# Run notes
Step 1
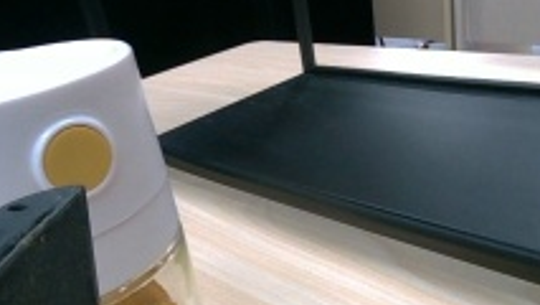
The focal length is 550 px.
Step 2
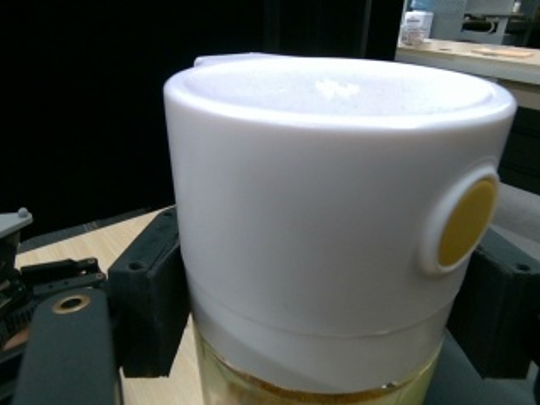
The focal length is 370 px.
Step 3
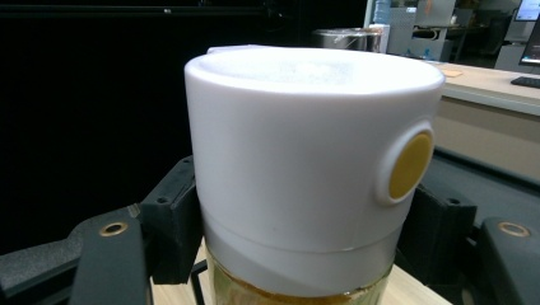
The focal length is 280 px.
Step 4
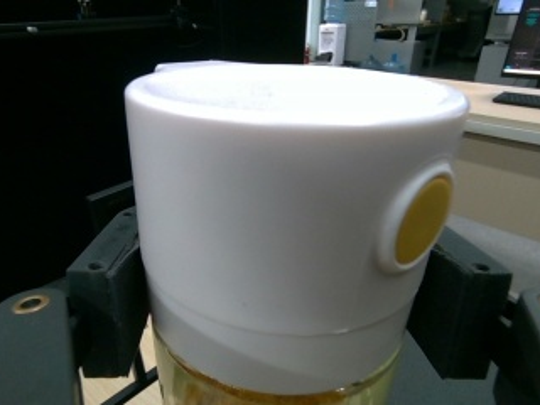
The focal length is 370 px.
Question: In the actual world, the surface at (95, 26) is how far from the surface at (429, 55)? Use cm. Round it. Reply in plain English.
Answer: The distance is about 557 centimeters.

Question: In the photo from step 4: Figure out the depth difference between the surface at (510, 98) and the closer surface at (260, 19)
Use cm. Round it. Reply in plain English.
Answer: It's 23 centimeters deeper.

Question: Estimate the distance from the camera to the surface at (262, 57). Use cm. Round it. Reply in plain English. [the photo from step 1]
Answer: The camera is 71 centimeters from the surface at (262, 57).

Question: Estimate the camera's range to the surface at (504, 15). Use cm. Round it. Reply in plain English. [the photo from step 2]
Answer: Estimated at 464 centimeters.

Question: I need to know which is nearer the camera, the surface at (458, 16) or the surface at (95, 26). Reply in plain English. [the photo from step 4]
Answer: The surface at (95, 26) is closer to the camera.

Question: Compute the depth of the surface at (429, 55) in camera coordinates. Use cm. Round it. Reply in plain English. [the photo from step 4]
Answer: Estimated at 563 centimeters.

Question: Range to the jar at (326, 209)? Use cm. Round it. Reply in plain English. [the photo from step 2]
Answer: The camera is 5 centimeters from the jar at (326, 209).

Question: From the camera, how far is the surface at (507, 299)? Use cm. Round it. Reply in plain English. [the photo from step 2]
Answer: Depth: 7 centimeters.

